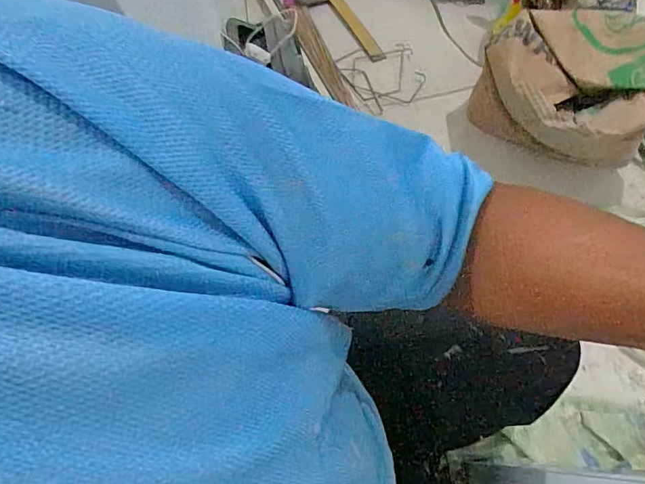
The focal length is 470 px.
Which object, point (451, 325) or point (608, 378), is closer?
point (451, 325)

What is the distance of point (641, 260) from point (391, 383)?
1.042 feet

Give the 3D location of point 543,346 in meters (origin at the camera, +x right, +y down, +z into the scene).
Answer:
(0.265, 0.124, 0.546)

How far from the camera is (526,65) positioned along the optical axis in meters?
0.81

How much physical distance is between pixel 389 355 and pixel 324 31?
104.1 centimetres

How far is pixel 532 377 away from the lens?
1.806ft

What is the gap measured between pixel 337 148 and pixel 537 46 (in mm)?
739

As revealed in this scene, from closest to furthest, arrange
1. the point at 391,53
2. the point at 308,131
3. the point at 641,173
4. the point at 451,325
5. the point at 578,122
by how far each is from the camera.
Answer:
the point at 308,131, the point at 451,325, the point at 578,122, the point at 641,173, the point at 391,53

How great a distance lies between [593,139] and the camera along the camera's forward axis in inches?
29.34

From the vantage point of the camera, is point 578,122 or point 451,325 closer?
point 451,325

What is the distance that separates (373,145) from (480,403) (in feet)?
1.31

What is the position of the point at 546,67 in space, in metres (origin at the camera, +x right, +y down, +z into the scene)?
(0.411, -0.318, 0.798)

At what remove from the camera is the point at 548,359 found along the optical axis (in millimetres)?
552

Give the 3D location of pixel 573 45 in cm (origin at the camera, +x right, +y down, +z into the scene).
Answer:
(46.2, -36.0, 79.3)

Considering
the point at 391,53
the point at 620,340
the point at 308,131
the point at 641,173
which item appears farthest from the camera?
the point at 391,53

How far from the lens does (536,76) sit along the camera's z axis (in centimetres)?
80.9

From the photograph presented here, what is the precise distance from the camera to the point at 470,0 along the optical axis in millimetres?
1232

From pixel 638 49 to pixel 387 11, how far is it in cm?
82.5

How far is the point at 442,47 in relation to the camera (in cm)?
113.6

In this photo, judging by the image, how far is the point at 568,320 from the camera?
27.8 cm

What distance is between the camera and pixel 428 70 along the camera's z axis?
1.19m

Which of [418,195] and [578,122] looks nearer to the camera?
[418,195]

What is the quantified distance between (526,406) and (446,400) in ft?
0.37
